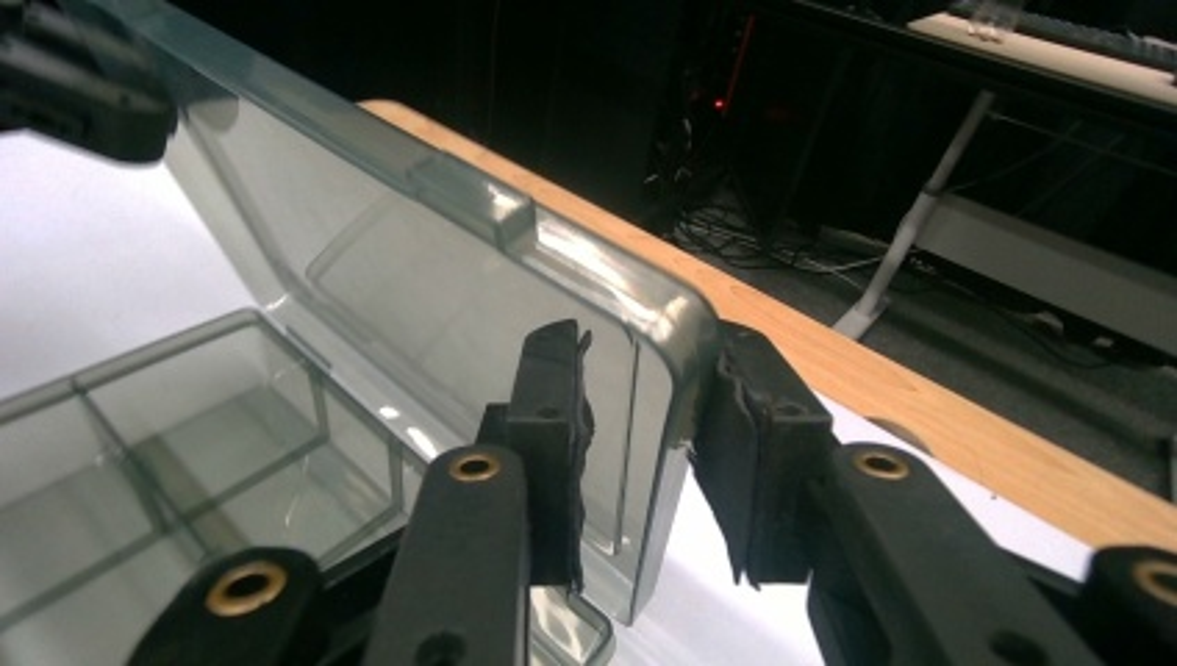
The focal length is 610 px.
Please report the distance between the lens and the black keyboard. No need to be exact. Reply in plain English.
Looks like 38 in.
